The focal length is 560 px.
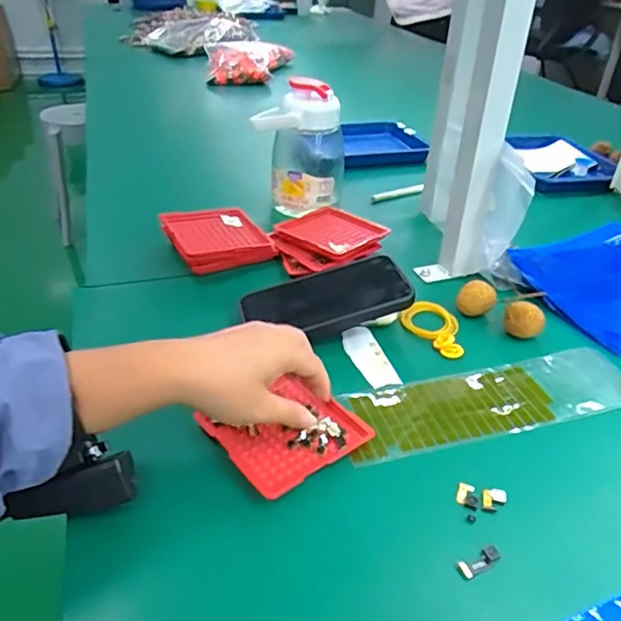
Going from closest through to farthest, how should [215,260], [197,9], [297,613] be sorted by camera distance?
[297,613]
[215,260]
[197,9]

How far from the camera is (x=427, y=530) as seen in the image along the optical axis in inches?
14.19

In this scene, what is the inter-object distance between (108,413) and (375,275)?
0.952 feet

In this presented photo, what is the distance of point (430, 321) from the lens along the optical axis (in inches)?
21.88

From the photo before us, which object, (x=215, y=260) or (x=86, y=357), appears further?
(x=215, y=260)

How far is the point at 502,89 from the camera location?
1.672 ft

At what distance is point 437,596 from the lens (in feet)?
1.065

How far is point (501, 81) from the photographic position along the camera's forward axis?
0.505m

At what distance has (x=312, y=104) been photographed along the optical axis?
0.669 meters

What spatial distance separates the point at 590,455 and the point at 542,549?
0.323 ft

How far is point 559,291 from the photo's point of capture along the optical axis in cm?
58.4

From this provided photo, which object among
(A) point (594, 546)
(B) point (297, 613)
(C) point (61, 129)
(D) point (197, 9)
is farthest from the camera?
(D) point (197, 9)

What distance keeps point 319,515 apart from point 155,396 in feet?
0.428

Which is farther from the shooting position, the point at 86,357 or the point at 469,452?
the point at 469,452

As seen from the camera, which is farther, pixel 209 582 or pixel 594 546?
pixel 594 546

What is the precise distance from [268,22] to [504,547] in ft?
7.523

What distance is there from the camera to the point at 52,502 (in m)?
0.336

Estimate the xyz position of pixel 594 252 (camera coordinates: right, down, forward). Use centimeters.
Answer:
(33.9, -6.9, 66.4)

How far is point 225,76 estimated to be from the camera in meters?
1.279

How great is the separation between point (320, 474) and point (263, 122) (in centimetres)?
43.2

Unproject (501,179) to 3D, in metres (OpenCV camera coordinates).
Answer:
(0.194, -0.133, 0.565)

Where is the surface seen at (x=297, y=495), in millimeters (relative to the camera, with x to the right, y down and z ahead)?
(-9, 123, 372)

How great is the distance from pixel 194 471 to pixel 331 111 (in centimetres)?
47.0
